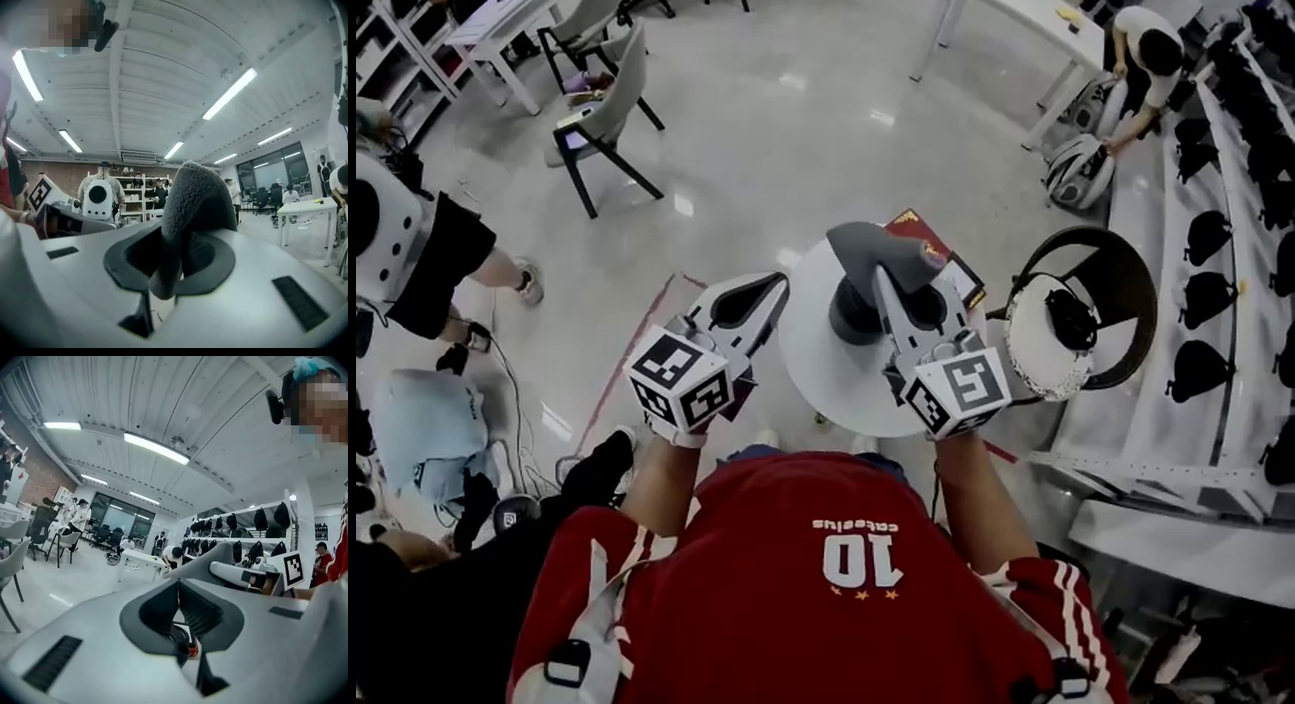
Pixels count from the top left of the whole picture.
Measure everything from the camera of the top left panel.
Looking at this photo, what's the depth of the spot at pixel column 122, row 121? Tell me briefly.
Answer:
That's 2.15 metres.
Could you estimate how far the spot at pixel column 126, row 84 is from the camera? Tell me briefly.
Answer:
1.28 metres from the camera.
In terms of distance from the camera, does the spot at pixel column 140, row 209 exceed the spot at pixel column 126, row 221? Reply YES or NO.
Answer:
YES
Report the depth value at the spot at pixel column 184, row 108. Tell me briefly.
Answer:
About 1.96 metres.
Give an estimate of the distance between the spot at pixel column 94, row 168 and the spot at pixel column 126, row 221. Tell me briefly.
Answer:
Close to 2.51 metres.
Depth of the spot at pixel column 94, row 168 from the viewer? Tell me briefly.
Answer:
Somewhere near 3.63 metres.
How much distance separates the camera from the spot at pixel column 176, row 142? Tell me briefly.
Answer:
Somewhere near 3.36 metres.
